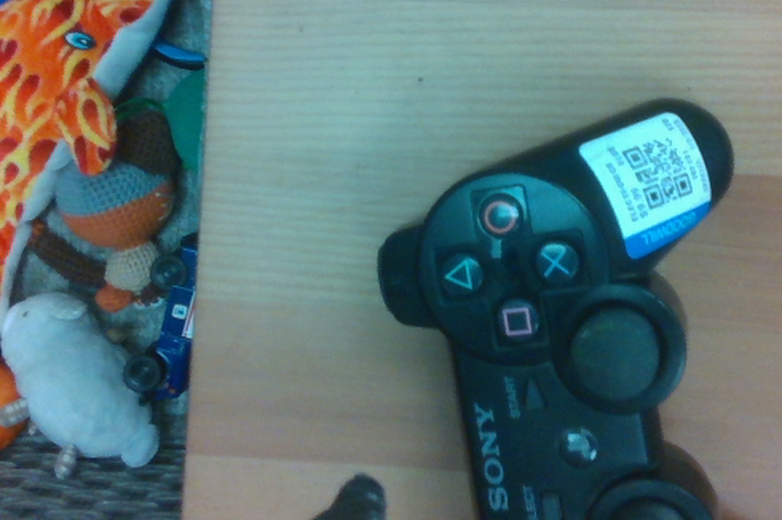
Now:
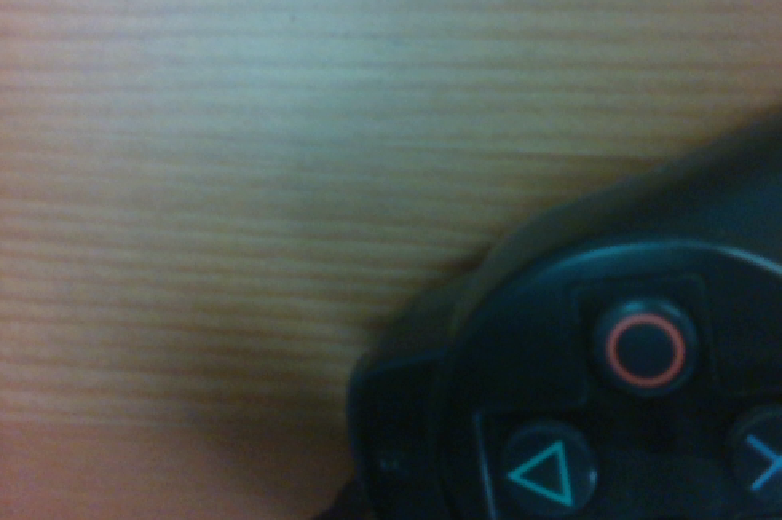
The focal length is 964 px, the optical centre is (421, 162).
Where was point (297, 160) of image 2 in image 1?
[357, 162]
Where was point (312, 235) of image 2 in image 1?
[363, 200]
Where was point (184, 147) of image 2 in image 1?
[302, 156]
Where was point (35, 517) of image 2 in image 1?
[217, 351]
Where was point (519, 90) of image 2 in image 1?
[466, 127]
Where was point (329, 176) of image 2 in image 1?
[372, 170]
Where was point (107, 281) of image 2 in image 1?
[261, 224]
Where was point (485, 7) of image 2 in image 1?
[449, 87]
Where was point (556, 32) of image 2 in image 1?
[484, 99]
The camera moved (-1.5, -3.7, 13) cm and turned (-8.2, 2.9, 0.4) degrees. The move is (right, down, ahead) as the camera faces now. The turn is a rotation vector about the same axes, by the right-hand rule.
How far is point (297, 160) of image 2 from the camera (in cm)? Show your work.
Match in image 1: (357, 162)
Lens distortion: small
Corrected for the turn = (357, 162) rotated by (8.2, -2.9, -0.4) degrees = (306, 23)
Disparity in y = 23 - 160 = -137 px
Pixels from centre = 23 - 162 = -139 px
Depth = (focal length * move down - pixels from centre * move ahead) / disparity = (964 * (-3.7) - (-139) * 13) / (-137) = (-3566.8 - (-1807)) / (-137) = -1759.8 / (-137) = 12.8 cm
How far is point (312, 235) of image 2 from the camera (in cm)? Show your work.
Match in image 1: (363, 200)
Lens distortion: small
Corrected for the turn = (363, 200) rotated by (8.2, -2.9, -0.4) degrees = (313, 62)
Disparity in y = 62 - 235 = -173 px
Pixels from centre = 62 - 162 = -100 px
Depth = (focal length * move down - pixels from centre * move ahead) / disparity = (964 * (-3.7) - (-100) * 13) / (-173) = (-3566.8 - (-1300)) / (-173) = -2266.8 / (-173) = 13.1 cm
